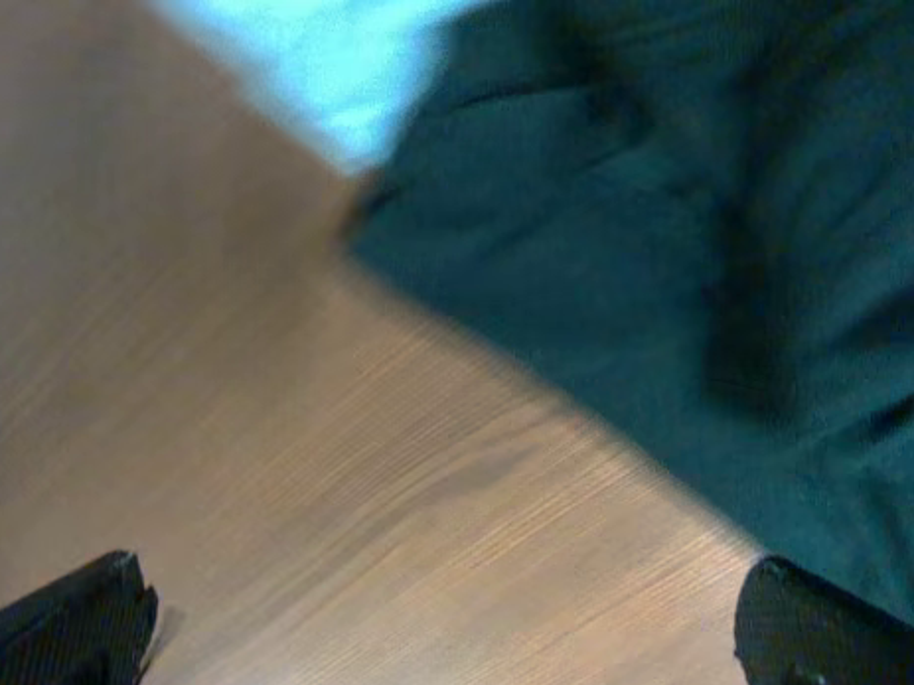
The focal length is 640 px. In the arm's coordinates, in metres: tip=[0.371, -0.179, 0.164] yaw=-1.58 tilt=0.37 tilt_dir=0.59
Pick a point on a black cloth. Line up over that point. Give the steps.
Black cloth: pixel (699, 200)
Where the gripper would land: (533, 388)
Error right in the picture ~ 0.058 m
Error up in the picture ~ 0.073 m
Picture right, in the arm's axes = (cos(yaw), sin(yaw)) = (cos(-1.58), sin(-1.58)) = (-0.009, -1.000)
Picture up, in the arm's axes = (-sin(yaw), cos(yaw)) = (1.000, -0.009)
Move = error right * picture right + error up * picture up = 0.058 * (-0.009, -1.000) + 0.073 * (1.000, -0.009) = (0.072, -0.059) m
Goal = tip + move = (0.371, -0.179) + (0.072, -0.059) = (0.443, -0.238) m
Length of the move = sqrt(0.072**2 + (-0.059)**2) = 0.093 m
Lined up already (within 0.02 m)? 0.093 >= 0.02, so no
